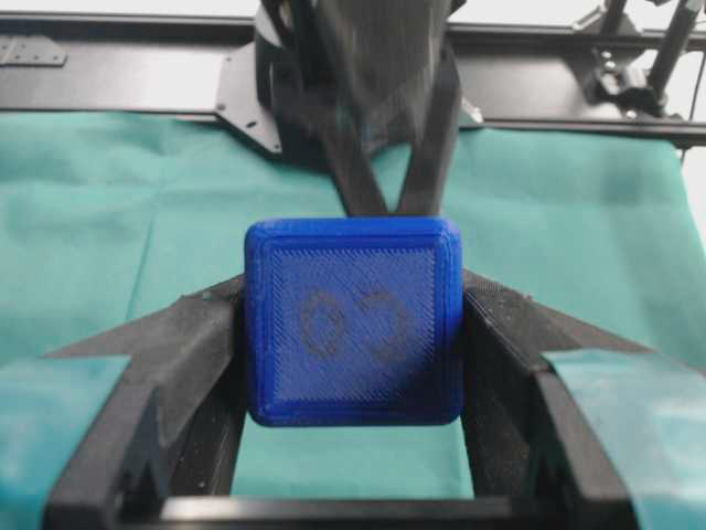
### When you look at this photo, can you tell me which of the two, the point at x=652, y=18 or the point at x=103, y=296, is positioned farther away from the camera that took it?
point at x=652, y=18

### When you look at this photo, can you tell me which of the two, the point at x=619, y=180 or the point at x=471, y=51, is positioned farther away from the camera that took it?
point at x=471, y=51

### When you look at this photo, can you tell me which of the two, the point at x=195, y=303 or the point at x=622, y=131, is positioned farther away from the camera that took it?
point at x=622, y=131

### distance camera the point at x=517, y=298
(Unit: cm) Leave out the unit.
13.8

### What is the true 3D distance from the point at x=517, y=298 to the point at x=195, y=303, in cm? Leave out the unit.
6.2

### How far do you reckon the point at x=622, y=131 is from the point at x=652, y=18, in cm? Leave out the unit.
22.3

